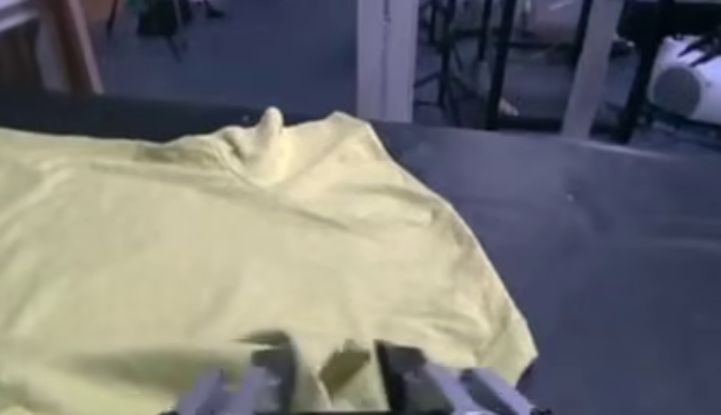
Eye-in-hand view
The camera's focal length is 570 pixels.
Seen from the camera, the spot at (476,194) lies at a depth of 431 millimetres.
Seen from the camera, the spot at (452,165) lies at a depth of 469 millimetres.
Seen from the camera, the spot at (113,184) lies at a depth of 425 millimetres.
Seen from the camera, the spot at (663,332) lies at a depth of 319 millimetres.
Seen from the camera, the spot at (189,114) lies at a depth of 537 millimetres.
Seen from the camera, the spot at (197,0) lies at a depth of 3964 millimetres.
